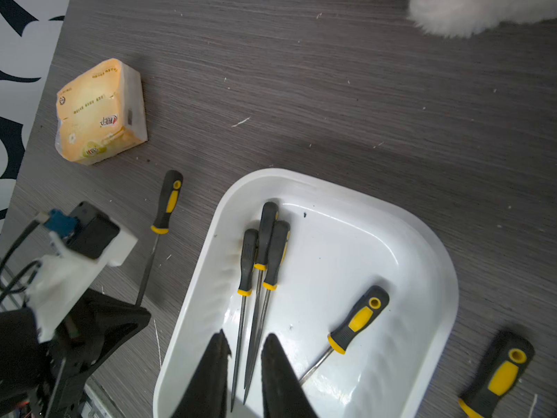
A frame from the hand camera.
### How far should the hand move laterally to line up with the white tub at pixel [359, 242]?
9.5 cm to the right or so.

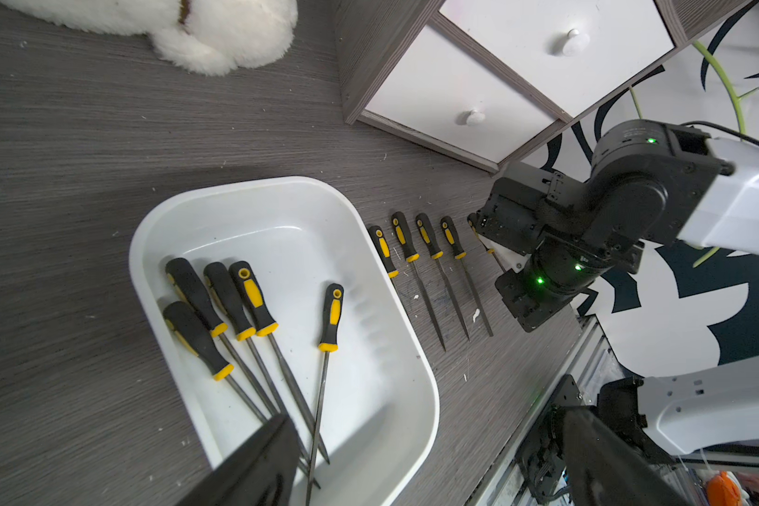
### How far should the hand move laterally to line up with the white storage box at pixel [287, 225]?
13.3 cm to the left or so.

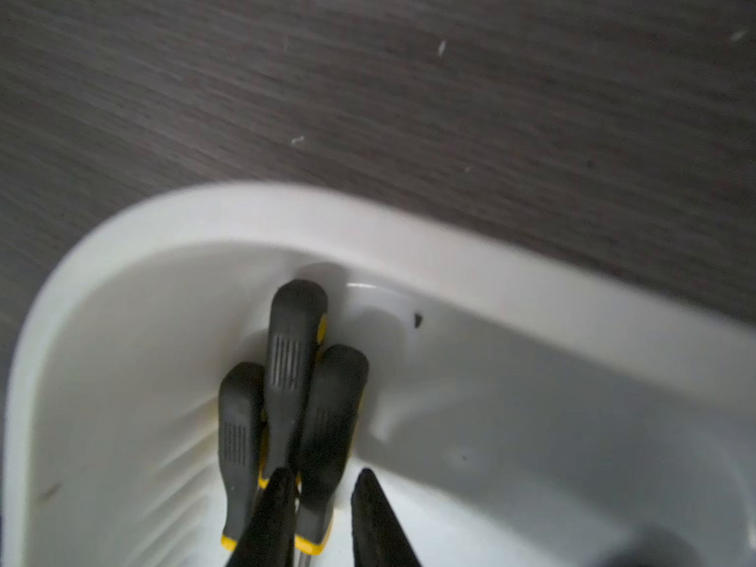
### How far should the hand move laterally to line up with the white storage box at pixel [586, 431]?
6.4 cm to the right or so.

